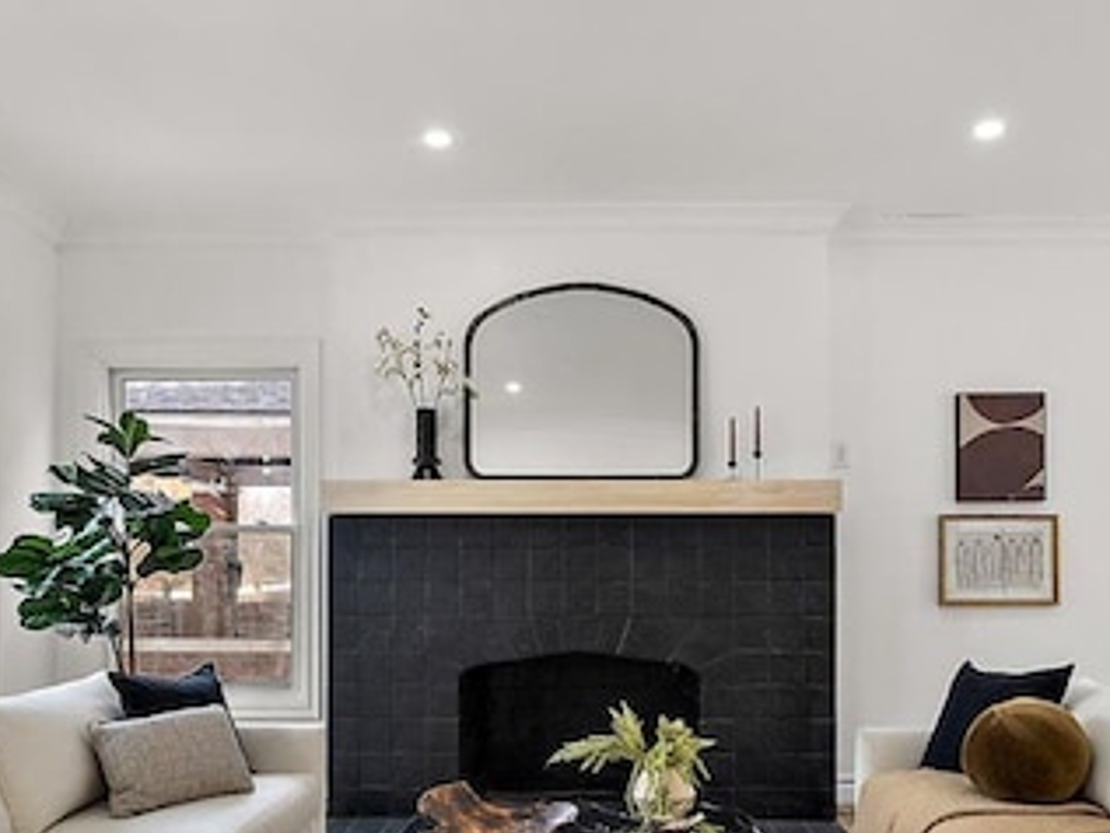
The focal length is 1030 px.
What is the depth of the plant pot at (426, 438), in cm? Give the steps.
Edges: (427, 406), (426, 480)
True size ≈ 33.6 cm
Apparent size = sqrt((427 - 426)^2 + (480 - 406)^2) = 74 px
Distance = focal length * true size / apparent size = 1030 * 33.6 / 74 = 467.7 cm
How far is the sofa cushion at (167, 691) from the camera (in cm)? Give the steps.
Edges: (116, 695), (223, 686)
True size ≈ 34.0 cm
Apparent size = sqrt((223 - 116)^2 + (695 - 686)^2) = 107 px
Distance = focal length * true size / apparent size = 1030 * 34.0 / 107 = 327.3 cm
